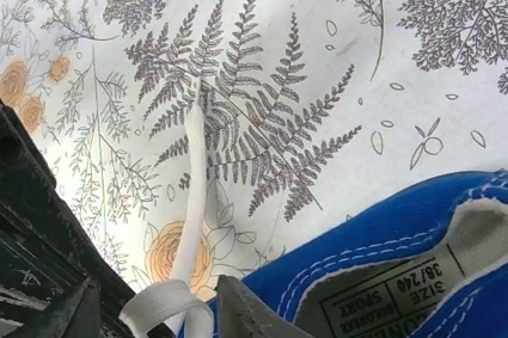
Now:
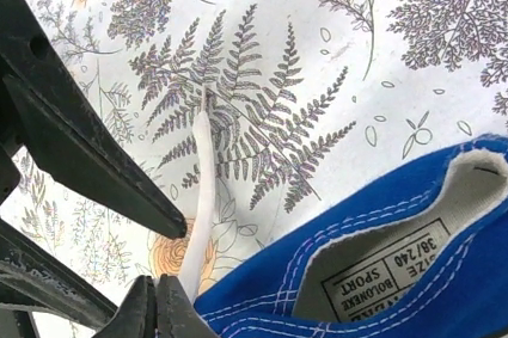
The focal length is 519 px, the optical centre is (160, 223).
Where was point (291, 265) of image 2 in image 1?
[284, 297]
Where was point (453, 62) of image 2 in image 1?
[469, 64]
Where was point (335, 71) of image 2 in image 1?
[340, 69]
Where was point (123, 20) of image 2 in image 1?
[119, 4]
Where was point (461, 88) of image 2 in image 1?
[477, 94]
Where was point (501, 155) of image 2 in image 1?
out of view
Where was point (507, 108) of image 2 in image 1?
out of view
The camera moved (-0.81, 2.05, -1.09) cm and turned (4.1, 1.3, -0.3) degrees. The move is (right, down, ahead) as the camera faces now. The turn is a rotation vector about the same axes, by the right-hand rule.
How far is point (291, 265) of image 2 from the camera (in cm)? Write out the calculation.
Same point in image 1: (284, 297)
Lens distortion: small
Corrected for the turn = (284, 297) rotated by (-4.1, -1.3, 0.3) degrees = (273, 335)
Parallax in y = 335 − 265 = 70 px
Pixels from centre = 335 − 223 = 112 px
Depth = (focal length × move down − pixels from centre × move ahead) / parallax = (519 × 2.05 − 112 × (-1.09)) / 70 = (1063.95 − (-122.08)) / 70 = 1186.03 / 70 = 16.9 cm
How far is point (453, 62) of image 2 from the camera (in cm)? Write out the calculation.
Same point in image 1: (469, 64)
Lens distortion: small
Corrected for the turn = (469, 64) rotated by (-4.1, -1.3, 0.3) degrees = (448, 107)
Parallax in y = 107 − 62 = 45 px
Pixels from centre = 107 − 223 = -116 px
Depth = (focal length × move down − pixels from centre × move ahead) / parallax = (519 × 2.05 − (-116) × (-1.09)) / 45 = (1063.95 − 126.44) / 45 = 937.51 / 45 = 20.8 cm
